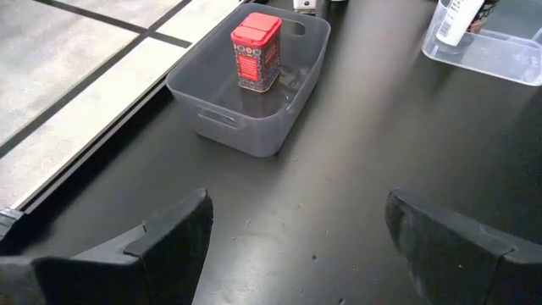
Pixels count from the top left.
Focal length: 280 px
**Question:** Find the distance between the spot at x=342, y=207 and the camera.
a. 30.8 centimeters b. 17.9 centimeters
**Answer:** a

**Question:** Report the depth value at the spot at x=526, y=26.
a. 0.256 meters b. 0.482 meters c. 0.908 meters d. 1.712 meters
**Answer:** b

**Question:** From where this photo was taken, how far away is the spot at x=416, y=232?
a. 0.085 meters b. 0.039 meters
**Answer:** a

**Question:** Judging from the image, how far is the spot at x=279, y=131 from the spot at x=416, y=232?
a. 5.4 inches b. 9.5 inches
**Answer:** b

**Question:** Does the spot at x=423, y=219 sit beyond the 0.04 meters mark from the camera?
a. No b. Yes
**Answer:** b

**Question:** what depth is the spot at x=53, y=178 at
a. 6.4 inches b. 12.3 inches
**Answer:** b

